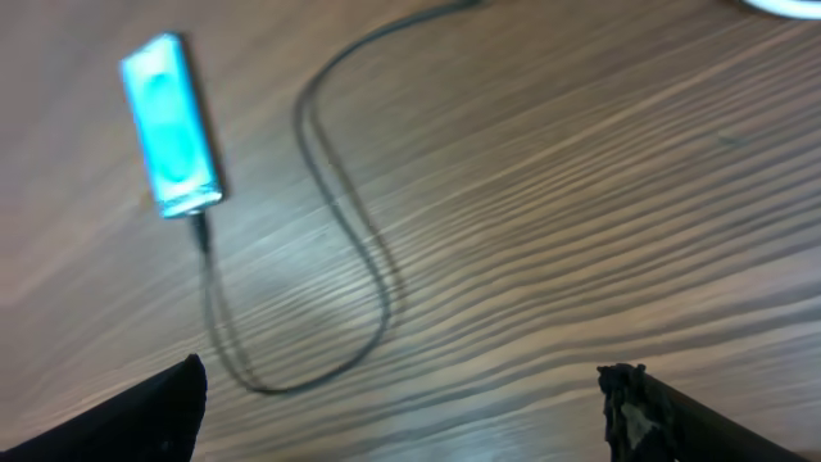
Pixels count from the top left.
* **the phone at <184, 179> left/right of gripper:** Left.
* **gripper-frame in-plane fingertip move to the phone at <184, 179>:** Left 0.192 metres and down 0.036 metres.
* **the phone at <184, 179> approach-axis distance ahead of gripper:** 0.267 metres.
